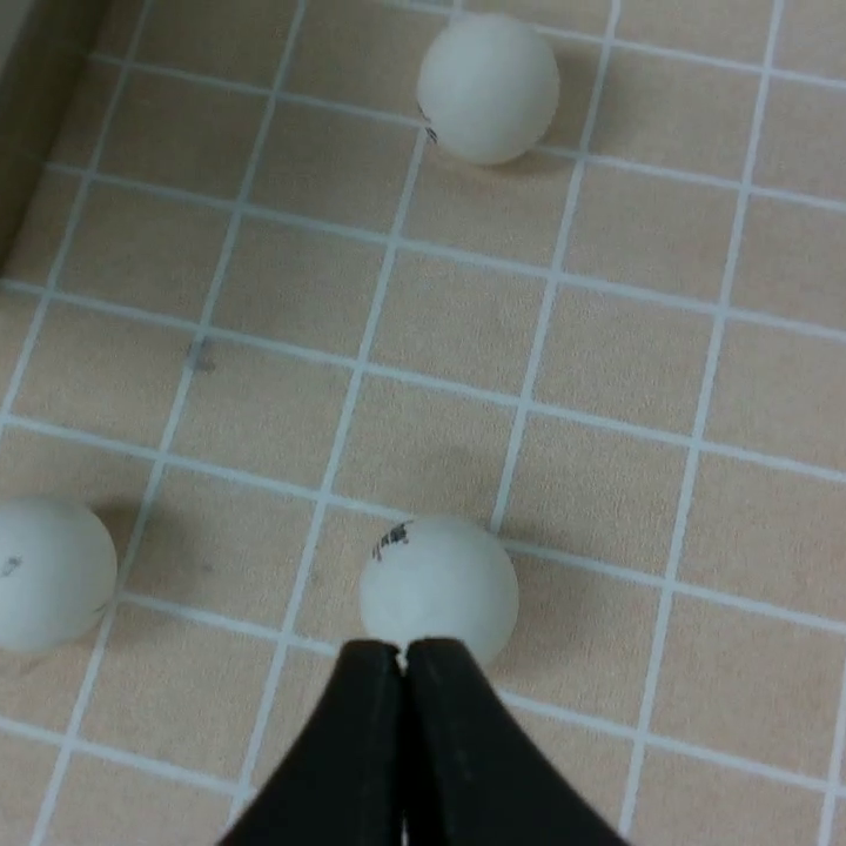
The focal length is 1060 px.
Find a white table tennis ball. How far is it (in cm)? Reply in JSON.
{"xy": [488, 78], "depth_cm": 28.9}
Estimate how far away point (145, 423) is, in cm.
30.3
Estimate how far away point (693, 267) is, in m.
0.31
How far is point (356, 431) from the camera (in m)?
0.30
